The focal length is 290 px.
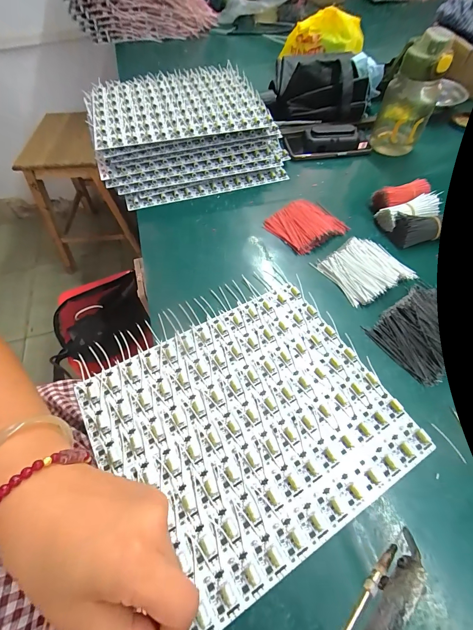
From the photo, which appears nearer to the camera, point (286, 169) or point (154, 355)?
point (154, 355)

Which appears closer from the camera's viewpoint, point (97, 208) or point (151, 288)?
point (151, 288)

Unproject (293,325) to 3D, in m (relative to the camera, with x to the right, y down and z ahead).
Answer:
(0.071, 0.014, 0.359)

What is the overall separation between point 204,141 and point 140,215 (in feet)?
0.534

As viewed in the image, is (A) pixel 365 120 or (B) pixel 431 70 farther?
(A) pixel 365 120

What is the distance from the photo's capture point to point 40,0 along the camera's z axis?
0.740 metres

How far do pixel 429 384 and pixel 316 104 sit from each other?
0.562 m

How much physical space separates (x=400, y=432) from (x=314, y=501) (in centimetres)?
11.3

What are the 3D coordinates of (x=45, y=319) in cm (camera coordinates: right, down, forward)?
(-80.0, 1.7, 120.4)

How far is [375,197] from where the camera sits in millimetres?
465

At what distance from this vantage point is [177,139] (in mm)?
464

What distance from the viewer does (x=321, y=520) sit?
9.98 inches

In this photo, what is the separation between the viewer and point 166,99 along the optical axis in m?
0.525

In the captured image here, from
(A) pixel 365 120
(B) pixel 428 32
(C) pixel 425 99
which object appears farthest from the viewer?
(A) pixel 365 120

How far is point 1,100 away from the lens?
3.513 feet

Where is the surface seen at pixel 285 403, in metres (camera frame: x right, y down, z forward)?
(0.052, 0.094, 0.307)

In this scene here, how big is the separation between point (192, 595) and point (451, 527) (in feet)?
0.780

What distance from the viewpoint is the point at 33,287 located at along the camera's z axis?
128.5 cm

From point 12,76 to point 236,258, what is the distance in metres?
1.226

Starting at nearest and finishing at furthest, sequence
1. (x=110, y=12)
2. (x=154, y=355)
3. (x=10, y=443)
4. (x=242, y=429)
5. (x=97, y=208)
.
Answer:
(x=10, y=443) → (x=242, y=429) → (x=154, y=355) → (x=110, y=12) → (x=97, y=208)

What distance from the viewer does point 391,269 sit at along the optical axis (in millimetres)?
385

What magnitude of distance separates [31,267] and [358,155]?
144.6 cm

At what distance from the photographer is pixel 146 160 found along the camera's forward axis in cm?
47.1
